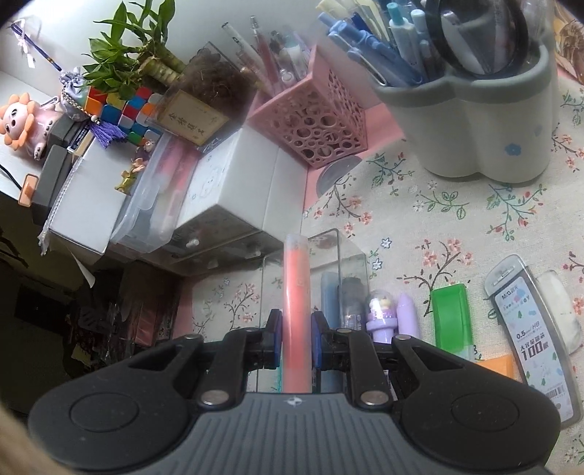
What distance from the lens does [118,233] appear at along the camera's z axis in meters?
0.218

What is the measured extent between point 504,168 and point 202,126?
250mm

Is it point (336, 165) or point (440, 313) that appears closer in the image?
point (440, 313)

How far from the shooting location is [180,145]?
255 mm

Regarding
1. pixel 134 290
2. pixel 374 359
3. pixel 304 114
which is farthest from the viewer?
pixel 134 290

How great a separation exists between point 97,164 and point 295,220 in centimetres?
22.6

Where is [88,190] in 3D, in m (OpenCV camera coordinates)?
(-0.212, -0.066, 0.217)

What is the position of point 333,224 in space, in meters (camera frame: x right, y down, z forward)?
(0.034, -0.026, 0.235)

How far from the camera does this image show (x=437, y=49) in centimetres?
8.9

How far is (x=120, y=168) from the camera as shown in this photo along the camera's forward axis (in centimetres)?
24.8

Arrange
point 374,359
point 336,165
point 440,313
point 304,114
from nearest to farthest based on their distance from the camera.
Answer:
1. point 374,359
2. point 440,313
3. point 304,114
4. point 336,165

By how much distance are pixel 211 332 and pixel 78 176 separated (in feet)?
0.764

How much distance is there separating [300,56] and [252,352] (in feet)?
0.678

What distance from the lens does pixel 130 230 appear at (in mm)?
214

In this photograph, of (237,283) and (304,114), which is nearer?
(304,114)

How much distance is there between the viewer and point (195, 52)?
0.210 meters

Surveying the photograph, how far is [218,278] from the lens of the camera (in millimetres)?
327

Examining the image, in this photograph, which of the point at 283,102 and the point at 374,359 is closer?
the point at 374,359

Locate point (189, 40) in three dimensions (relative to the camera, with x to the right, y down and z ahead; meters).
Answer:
(-0.104, -0.215, 0.195)

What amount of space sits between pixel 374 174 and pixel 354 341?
170 mm

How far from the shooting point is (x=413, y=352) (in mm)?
77

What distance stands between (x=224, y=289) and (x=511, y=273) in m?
0.287

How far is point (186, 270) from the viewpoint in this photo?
0.369 m
